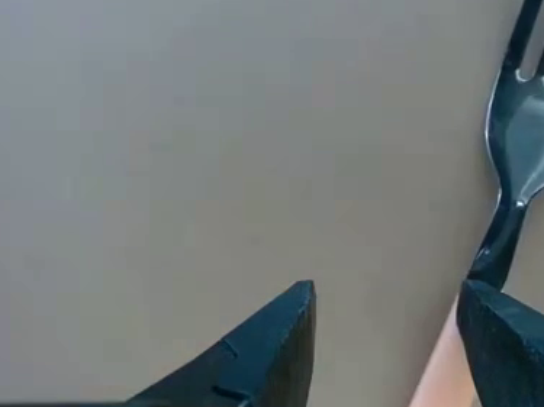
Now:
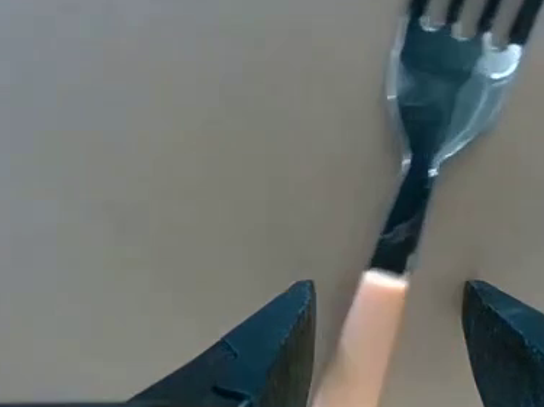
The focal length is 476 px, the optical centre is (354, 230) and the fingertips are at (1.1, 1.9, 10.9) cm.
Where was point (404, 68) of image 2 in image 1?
[500, 116]
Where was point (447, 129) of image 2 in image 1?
[536, 167]
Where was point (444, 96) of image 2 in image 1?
[533, 139]
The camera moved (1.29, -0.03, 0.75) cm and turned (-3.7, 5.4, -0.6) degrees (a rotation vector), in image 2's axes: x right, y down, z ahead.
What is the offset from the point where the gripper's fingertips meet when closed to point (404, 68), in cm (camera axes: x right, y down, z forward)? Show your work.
In image 1: (500, 116)
Lens distortion: small
With the camera's turn undone = (500, 116) rotated by (3.7, -5.4, 0.6) degrees = (456, 87)
Parallax in x = 456 − 404 = 52 px
Pixels from centre = 456 − 354 = 102 px
Depth = (focal length × move right − pixels from centre × move ahead) ÷ parallax = (476 × 1.29 − 102 × 0.75) ÷ 52 = (614.04 − 76.5) ÷ 52 = 537.54 ÷ 52 = 10.3 cm
Right of the camera = (x − centre x) × depth ÷ focal length = (404 − 354) × 10.3 ÷ 476 = 1.1 cm
Down from the camera = (y − centre y) × depth ÷ focal length = (68 − 230) × 10.3 ÷ 476 = -3.5 cm
From the fingertips = (right, down, depth) − fingertips = (1.1, -3.5, 10.3) − (1.1, 1.9, 10.9) = (0.0, -5.4, -0.6) cm
Is that point where the fingertips would close? no
